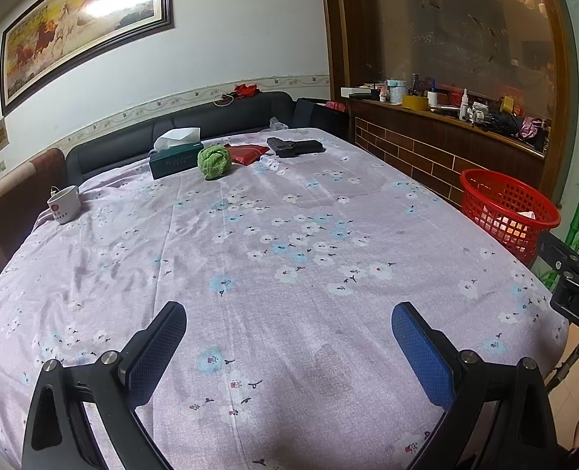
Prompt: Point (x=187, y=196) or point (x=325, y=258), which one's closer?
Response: point (x=325, y=258)

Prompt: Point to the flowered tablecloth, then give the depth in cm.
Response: (x=275, y=246), 27.9 cm

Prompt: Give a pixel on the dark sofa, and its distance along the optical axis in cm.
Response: (x=195, y=121), 138.6 cm

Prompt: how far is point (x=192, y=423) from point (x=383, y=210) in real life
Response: 32.6 cm

